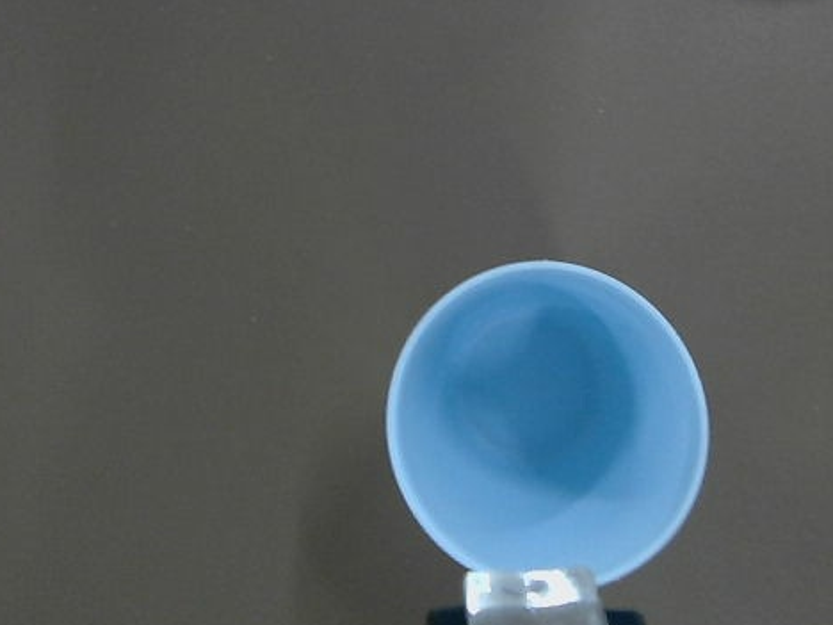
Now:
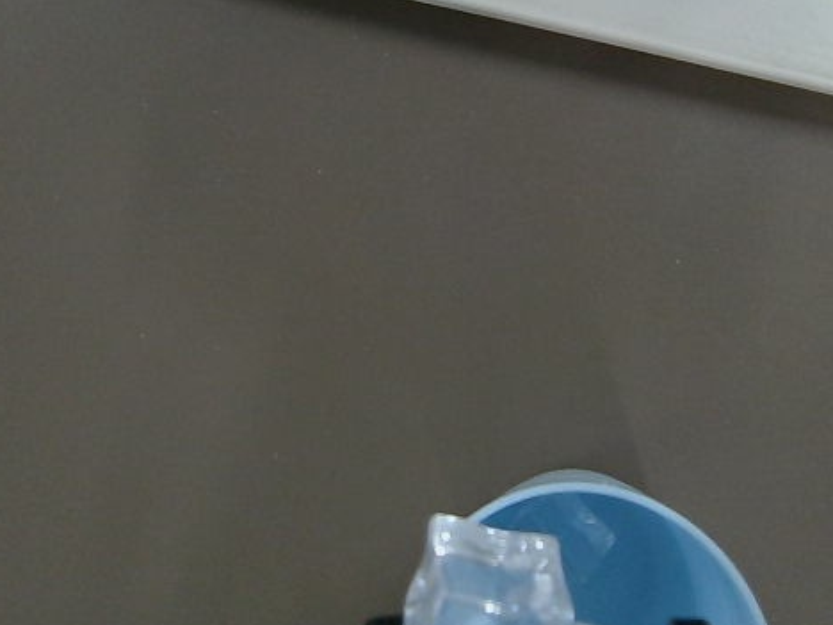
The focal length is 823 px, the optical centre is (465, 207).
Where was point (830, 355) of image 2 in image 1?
[736, 178]
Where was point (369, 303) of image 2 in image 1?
[325, 172]
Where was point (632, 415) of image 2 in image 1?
[571, 247]
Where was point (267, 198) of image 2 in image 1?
[220, 85]
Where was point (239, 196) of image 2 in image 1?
[192, 85]
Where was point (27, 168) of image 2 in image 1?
out of view
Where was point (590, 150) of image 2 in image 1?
[515, 18]
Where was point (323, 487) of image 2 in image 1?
[298, 340]
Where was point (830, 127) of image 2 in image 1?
out of view
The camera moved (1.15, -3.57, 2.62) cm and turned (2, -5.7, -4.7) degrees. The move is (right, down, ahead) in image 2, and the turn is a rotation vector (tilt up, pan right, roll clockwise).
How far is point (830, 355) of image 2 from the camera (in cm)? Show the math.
Match in image 1: (736, 178)
Lens distortion: small
With the camera's turn undone = (736, 178) rotated by (-2, 5.7, 4.7) degrees = (830, 233)
Disparity in y = 233 - 355 = -122 px
Pixels from centre = 233 - 207 = 26 px
Depth = (focal length * move down - pixels from centre * move ahead) / disparity = (823 * (-3.57) - 26 * 2.62) / (-122) = (-2938.11 - 68.12) / (-122) = -3006.23 / (-122) = 24.6 cm
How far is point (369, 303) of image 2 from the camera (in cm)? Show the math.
Match in image 1: (325, 172)
Lens distortion: small
With the camera's turn undone = (325, 172) rotated by (-2, 5.7, 4.7) degrees = (410, 193)
Disparity in y = 193 - 303 = -110 px
Pixels from centre = 193 - 207 = -14 px
Depth = (focal length * move down - pixels from centre * move ahead) / disparity = (823 * (-3.57) - (-14) * 2.62) / (-110) = (-2938.11 - (-36.68)) / (-110) = -2901.43 / (-110) = 26.4 cm
